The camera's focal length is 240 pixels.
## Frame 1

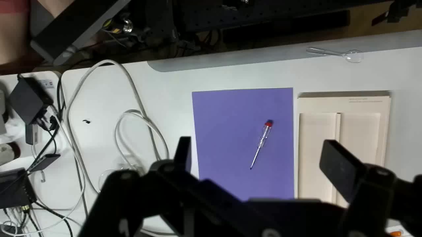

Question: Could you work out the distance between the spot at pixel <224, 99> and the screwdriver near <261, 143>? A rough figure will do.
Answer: They're about 6 in apart.

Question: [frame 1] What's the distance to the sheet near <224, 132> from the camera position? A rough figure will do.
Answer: 26 in, roughly.

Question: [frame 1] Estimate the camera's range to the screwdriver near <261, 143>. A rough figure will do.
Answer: Somewhere near 24 in.

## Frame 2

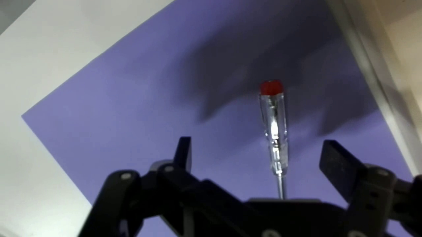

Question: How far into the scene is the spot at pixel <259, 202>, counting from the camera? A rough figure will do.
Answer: About 4 in from the camera.

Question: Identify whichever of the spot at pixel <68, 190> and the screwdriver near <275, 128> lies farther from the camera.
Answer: Probably the spot at pixel <68, 190>.

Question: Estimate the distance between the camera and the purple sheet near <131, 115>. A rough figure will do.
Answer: Its depth is about 8 in.

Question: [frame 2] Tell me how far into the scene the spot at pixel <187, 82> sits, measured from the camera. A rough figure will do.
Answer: Depth: 7 in.

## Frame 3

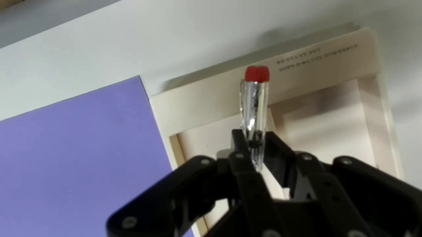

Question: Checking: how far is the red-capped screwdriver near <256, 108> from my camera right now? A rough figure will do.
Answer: Looks like 6 in.

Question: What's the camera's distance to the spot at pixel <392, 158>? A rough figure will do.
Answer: The depth is 8 in.

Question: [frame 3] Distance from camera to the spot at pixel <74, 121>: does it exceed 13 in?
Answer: No

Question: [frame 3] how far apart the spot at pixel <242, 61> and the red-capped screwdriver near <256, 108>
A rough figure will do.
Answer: Somewhere around 3 in.

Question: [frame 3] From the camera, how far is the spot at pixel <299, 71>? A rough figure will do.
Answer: 7 in, roughly.

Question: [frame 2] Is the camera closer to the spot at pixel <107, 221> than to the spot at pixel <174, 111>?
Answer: Yes

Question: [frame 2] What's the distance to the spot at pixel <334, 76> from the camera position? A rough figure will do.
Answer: Its depth is about 7 in.

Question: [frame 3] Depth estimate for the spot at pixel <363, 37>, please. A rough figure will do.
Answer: Approximately 7 in.

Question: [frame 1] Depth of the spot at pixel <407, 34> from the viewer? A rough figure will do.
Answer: Estimated at 20 in.

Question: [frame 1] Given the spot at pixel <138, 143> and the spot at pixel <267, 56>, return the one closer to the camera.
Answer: It's the spot at pixel <267, 56>.

